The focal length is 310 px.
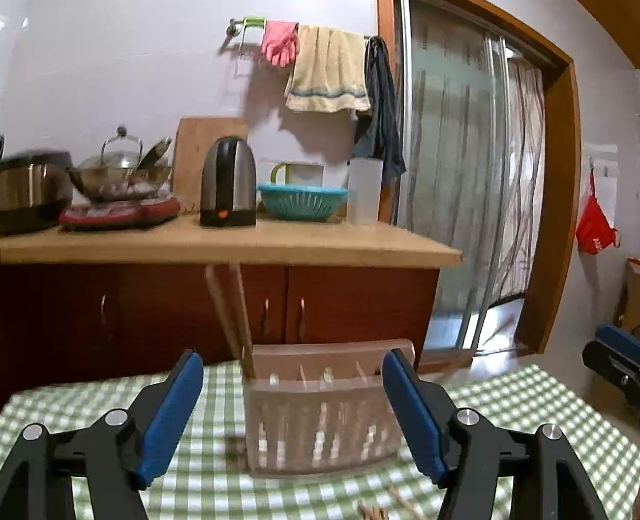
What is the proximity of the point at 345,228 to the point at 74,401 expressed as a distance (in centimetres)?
76.0

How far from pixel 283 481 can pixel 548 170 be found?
7.714 feet

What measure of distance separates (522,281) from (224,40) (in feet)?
7.652

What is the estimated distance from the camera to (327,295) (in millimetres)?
663

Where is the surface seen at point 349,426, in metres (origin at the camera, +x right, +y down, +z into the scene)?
(0.032, 0.162, 0.276)

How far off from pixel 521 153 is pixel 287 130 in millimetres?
1580

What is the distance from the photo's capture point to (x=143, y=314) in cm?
58.0

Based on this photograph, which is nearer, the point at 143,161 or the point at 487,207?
the point at 143,161

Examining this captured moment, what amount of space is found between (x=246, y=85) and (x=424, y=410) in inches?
47.34

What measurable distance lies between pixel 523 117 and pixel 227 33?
1.838 m

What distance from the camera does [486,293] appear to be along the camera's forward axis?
64.28 inches

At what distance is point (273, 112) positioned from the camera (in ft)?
3.494

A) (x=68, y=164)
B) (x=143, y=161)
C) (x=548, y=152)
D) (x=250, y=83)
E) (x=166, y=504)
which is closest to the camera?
(x=166, y=504)

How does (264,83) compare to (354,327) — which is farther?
(264,83)

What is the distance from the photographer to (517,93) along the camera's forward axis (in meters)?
1.555

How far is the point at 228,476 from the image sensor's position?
27.9 cm

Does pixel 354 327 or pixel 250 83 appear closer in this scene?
pixel 354 327

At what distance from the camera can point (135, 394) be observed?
1.299 ft

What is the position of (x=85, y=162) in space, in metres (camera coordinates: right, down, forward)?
(-0.604, -0.266, 0.621)

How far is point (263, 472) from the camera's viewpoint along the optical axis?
281 mm

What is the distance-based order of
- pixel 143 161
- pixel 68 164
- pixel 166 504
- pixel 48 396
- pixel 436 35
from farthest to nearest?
pixel 436 35 > pixel 68 164 > pixel 143 161 > pixel 48 396 > pixel 166 504

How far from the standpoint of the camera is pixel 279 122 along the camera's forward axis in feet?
3.545

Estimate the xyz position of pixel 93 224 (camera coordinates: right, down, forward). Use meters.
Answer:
(-0.531, -0.092, 0.597)
